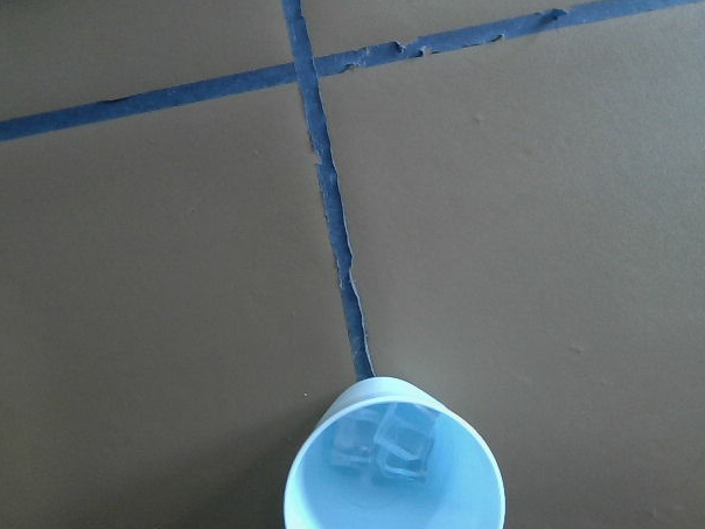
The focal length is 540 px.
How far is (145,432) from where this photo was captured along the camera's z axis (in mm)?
271

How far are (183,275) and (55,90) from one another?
11.1 cm

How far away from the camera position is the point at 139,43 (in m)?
0.27

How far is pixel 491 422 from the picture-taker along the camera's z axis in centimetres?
26.9

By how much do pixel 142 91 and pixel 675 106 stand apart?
0.27m

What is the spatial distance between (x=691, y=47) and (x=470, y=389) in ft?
0.67

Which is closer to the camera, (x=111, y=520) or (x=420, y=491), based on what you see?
(x=420, y=491)

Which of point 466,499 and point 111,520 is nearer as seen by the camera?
point 466,499

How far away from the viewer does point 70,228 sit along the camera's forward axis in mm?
270

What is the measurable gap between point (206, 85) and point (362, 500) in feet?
0.70

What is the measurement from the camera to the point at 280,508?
0.27m

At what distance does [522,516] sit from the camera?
0.882 feet

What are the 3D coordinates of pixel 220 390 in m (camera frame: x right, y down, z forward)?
(-0.066, 0.063, 0.270)

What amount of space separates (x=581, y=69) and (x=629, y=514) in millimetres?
225

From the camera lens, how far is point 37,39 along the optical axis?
0.27 metres

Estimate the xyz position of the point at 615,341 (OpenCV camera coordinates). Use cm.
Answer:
(13.2, 3.9, 26.8)

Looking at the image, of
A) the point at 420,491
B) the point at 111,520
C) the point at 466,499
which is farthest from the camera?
the point at 111,520

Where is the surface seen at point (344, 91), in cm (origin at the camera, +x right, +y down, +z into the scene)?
(-0.4, -8.6, 26.8)

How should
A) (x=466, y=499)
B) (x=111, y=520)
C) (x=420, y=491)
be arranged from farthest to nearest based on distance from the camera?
1. (x=111, y=520)
2. (x=420, y=491)
3. (x=466, y=499)

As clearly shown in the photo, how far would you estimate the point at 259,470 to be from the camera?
0.27 m

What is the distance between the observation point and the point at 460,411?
0.27 metres

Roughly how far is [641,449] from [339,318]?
0.17m

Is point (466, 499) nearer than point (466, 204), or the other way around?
point (466, 499)
